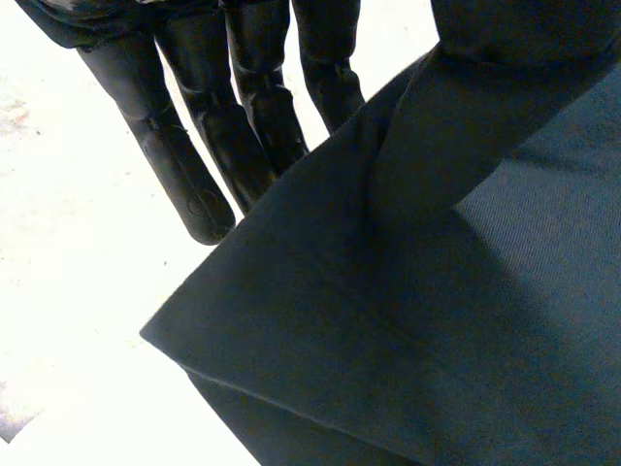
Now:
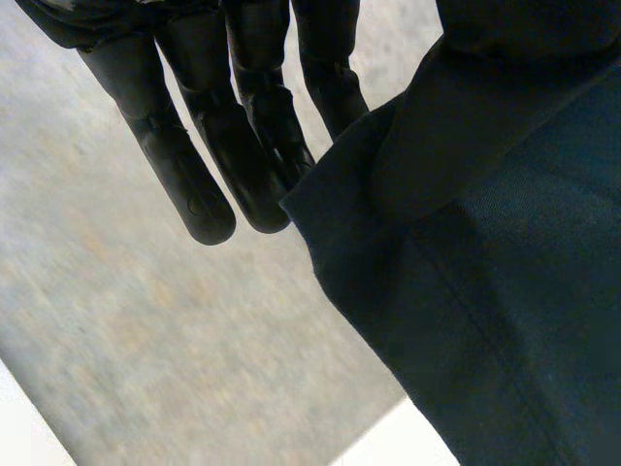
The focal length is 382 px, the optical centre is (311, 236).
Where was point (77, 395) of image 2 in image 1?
out of view
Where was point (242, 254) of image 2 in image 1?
[84, 78]
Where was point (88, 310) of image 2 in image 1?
out of view
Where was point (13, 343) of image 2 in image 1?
out of view
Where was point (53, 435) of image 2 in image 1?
out of view
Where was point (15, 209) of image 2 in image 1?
out of view
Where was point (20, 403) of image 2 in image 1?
out of view
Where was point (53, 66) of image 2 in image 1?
out of view
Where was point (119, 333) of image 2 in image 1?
out of view
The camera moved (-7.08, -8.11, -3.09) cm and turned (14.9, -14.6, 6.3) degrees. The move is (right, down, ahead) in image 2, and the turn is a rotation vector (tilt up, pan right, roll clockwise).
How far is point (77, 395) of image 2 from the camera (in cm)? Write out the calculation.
In image 1: out of view, so can't triangulate
Depth by eye ≈ 64.8 cm
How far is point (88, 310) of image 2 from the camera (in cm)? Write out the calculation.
In image 1: out of view, so can't triangulate
Depth by eye ≈ 66.6 cm
